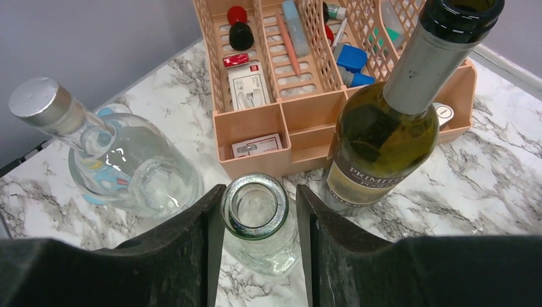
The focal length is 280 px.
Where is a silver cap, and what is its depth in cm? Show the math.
Location: (40, 99)
Edges: (19, 85), (60, 118)
Size in the image = √((60 − 19)² + (118 − 85)²) = 53 px
Actual size ≈ 3.5 cm
Distance = focal length × actual size ÷ size in the image = 280 × 3.5 ÷ 53 = 18.5 cm
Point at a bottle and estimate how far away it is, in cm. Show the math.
Location: (132, 173)
Edges: (72, 176), (136, 115)
Size in the image = √((136 − 72)² + (176 − 115)²) = 88 px
Actual size ≈ 7.9 cm
Distance = focal length × actual size ÷ size in the image = 280 × 7.9 ÷ 88 = 25.1 cm
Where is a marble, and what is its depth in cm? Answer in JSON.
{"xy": [471, 194], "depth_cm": 36.4}
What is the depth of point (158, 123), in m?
0.442
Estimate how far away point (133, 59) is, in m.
0.485
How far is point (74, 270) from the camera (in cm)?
4.1
